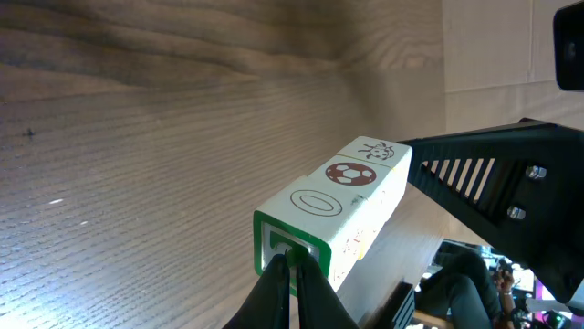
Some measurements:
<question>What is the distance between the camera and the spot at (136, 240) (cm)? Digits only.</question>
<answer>18.3</answer>
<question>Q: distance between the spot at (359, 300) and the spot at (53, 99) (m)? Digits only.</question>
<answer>0.420</answer>
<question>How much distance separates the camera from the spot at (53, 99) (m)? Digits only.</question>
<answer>0.149</answer>
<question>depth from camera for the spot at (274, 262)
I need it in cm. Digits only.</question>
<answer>8.4</answer>
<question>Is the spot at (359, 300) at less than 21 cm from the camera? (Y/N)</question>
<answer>N</answer>
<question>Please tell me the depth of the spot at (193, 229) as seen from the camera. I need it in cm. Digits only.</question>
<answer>21.4</answer>
